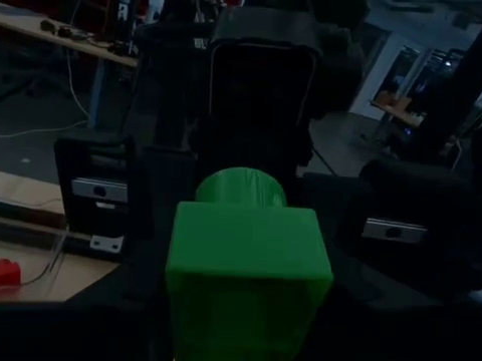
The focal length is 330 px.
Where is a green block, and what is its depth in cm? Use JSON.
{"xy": [248, 272], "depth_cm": 7.0}
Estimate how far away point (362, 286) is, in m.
0.065
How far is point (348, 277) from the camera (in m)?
0.069
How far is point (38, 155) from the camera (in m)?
2.318
